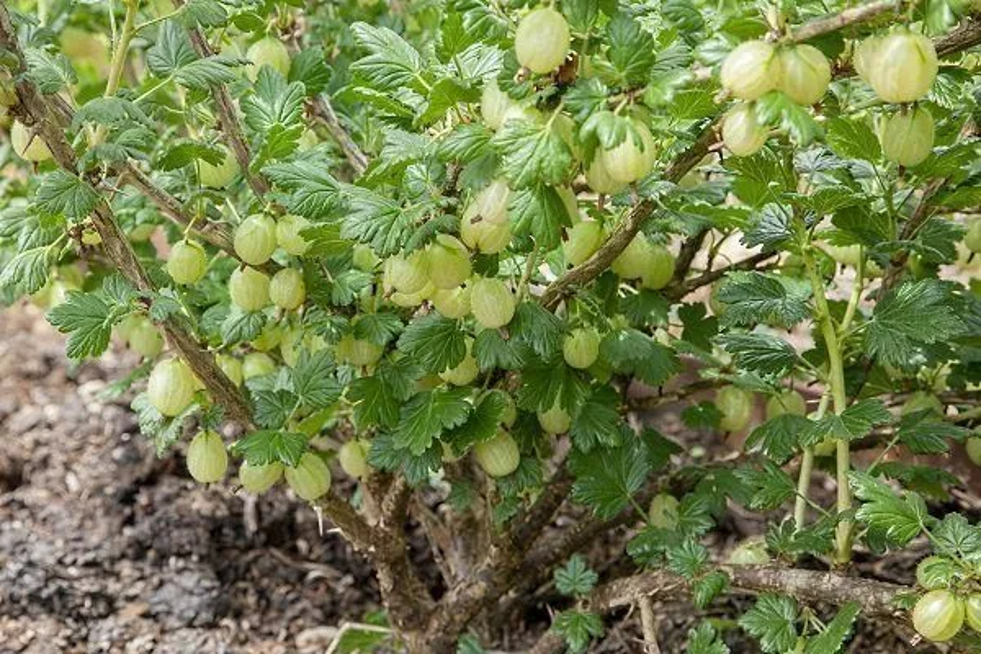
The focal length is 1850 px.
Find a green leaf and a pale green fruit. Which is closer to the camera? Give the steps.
Green leaf: at (911, 321), depth: about 63.6 cm
Pale green fruit: at (903, 67), depth: about 51.5 cm
Comparison: 51.5 < 63.6
Closer: pale green fruit
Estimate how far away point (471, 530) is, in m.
0.831
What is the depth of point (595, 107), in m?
0.518
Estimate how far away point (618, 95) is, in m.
0.528
